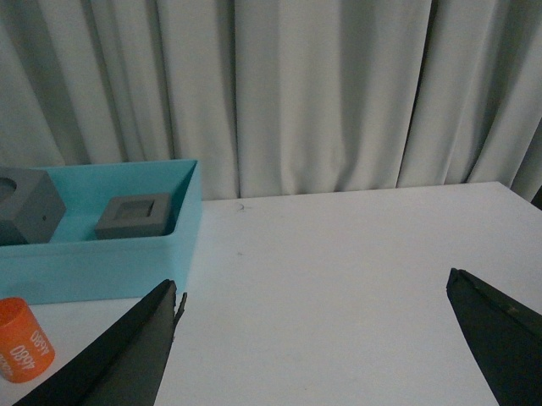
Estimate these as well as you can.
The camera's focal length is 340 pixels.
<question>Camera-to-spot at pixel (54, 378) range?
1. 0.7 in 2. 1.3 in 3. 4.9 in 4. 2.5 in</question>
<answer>4</answer>
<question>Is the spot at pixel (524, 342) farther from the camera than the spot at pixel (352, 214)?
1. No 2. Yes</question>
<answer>1</answer>
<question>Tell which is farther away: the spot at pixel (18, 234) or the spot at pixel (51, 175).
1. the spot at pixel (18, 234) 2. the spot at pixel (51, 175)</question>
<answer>2</answer>
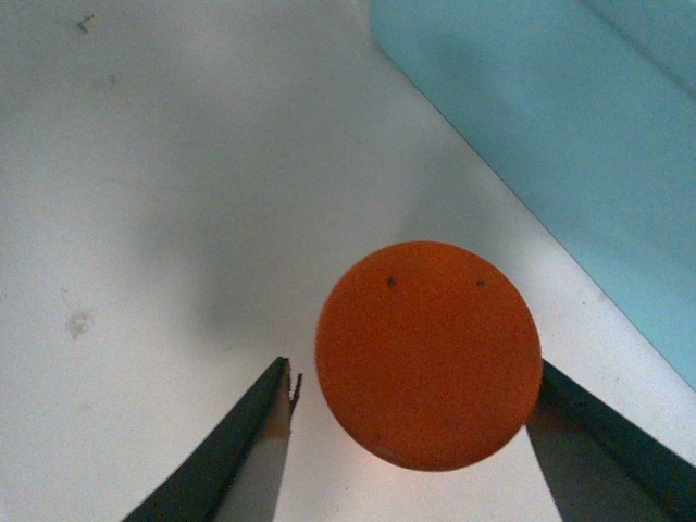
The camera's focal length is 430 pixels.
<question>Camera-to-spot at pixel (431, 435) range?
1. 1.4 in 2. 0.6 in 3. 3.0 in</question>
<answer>3</answer>
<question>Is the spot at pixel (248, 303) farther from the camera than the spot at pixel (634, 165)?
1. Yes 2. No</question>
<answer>1</answer>
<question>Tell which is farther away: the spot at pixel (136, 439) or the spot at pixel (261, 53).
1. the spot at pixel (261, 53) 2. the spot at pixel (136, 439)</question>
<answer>1</answer>
